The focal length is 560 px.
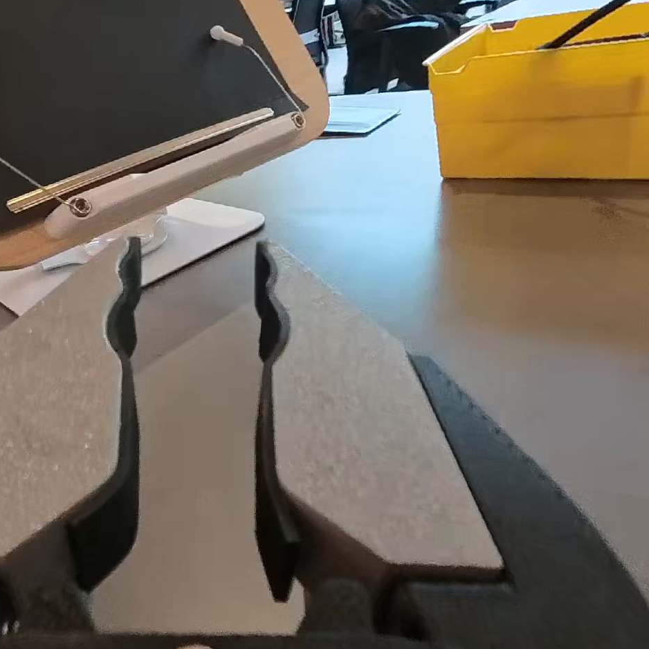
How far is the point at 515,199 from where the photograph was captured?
47.5 centimetres

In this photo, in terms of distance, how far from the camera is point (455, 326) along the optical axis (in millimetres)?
329

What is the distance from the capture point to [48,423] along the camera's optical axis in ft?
0.245

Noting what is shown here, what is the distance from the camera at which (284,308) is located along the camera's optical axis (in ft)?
0.346

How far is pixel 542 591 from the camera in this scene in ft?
0.228

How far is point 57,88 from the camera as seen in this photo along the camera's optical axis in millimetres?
305

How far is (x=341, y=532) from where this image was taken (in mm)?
70

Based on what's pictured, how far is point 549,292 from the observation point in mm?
351

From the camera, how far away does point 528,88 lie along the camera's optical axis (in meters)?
0.456

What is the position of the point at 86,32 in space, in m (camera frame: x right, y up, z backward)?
(-0.155, 0.191, -0.326)
